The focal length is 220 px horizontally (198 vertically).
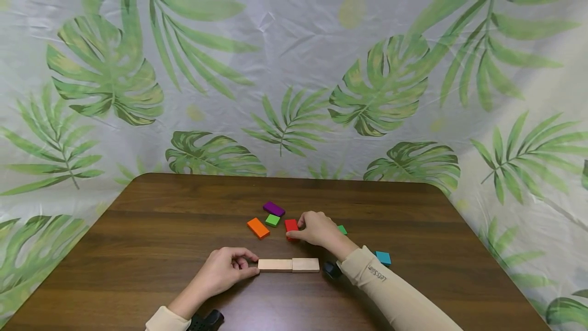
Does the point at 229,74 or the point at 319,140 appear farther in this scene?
the point at 319,140

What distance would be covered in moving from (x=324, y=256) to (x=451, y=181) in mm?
495

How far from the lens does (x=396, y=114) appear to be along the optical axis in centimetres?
56.1

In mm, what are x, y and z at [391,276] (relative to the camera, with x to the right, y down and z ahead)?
(169, 204, 370)

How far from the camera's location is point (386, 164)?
2.252 ft

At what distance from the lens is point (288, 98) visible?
522 millimetres

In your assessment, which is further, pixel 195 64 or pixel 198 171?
pixel 198 171

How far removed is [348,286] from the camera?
0.451 m

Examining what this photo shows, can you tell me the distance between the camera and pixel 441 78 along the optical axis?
486mm

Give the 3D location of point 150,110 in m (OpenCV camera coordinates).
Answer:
(-0.355, -0.158, 0.564)

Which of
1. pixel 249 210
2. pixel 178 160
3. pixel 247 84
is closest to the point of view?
pixel 247 84

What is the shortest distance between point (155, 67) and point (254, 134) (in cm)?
27.4

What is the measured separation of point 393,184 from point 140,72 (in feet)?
2.655

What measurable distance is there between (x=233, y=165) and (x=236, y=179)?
6.2 cm

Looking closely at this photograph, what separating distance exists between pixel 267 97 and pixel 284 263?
1.371 feet

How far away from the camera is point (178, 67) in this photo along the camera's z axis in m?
0.480

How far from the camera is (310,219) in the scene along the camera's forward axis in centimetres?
49.8

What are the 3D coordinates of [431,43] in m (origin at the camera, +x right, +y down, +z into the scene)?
(0.281, -0.271, 0.441)

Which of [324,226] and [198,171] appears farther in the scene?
[198,171]

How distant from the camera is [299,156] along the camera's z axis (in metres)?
0.665

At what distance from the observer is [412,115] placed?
21.89 inches

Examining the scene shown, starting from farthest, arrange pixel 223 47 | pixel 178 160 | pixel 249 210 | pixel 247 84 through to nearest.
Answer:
pixel 178 160 > pixel 249 210 > pixel 247 84 > pixel 223 47

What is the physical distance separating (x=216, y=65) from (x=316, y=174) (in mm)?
444
